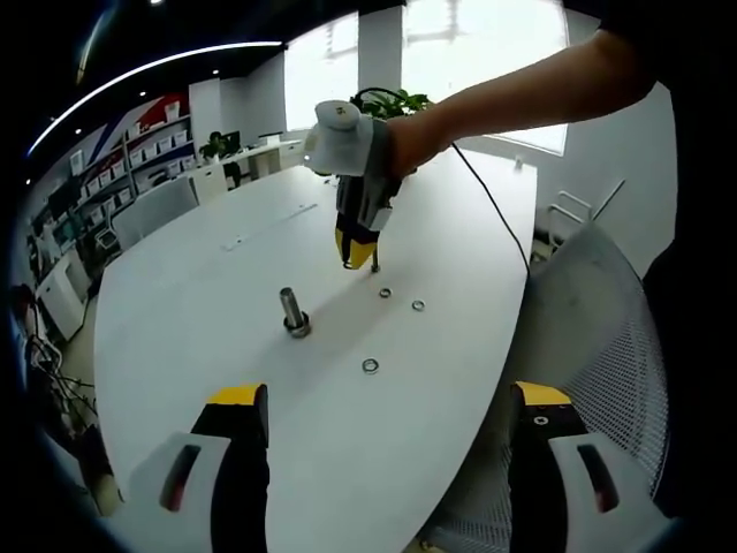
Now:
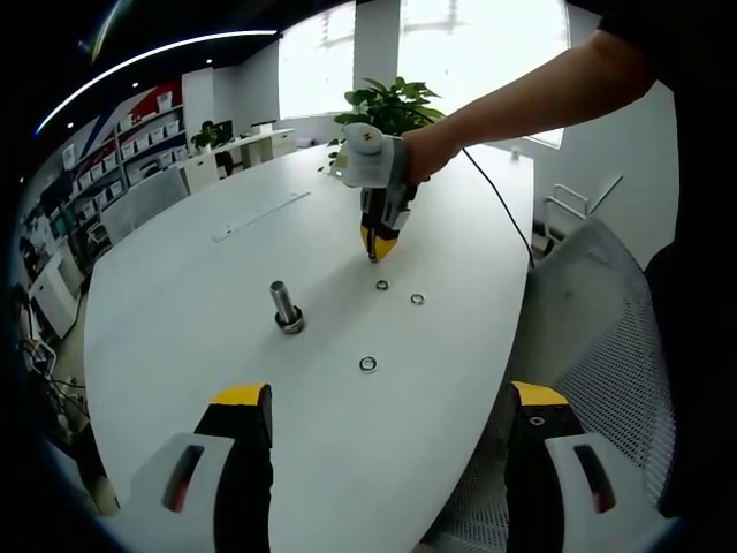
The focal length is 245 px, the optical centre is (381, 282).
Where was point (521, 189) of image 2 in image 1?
[519, 194]
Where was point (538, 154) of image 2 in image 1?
[541, 163]
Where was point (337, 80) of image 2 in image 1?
[342, 91]
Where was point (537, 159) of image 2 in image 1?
[540, 167]
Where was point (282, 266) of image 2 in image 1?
[291, 274]
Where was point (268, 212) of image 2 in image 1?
[276, 223]
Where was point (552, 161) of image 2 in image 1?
[555, 169]
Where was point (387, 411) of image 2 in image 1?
[388, 411]
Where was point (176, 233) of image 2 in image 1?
[186, 242]
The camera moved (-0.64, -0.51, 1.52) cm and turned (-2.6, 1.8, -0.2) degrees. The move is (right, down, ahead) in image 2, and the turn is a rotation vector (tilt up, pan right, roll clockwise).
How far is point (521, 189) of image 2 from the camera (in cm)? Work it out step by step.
Same point in image 1: (519, 194)
Lens distortion: too large to triangulate
Estimated depth: about 74.8 cm
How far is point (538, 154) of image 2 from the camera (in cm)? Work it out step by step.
Same point in image 1: (541, 163)
Lens distortion: too large to triangulate
Estimated depth: about 170.0 cm
